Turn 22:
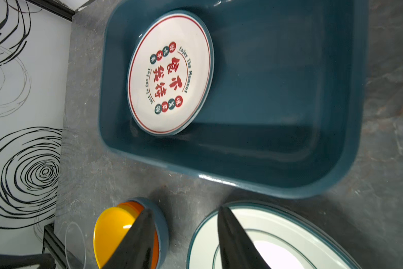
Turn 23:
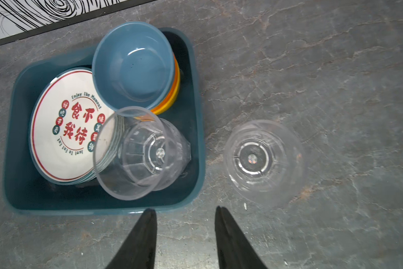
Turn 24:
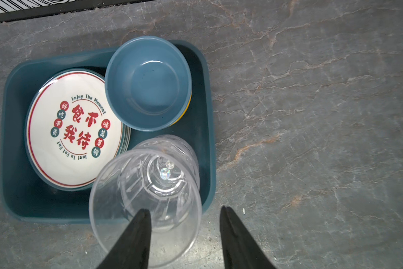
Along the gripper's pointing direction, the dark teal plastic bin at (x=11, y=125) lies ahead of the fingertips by 8.0 inches.
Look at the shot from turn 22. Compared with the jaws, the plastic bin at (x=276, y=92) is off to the right.
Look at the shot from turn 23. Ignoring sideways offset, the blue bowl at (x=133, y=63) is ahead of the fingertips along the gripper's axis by 8.4 inches.
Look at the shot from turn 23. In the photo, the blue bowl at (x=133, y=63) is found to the left of the gripper.
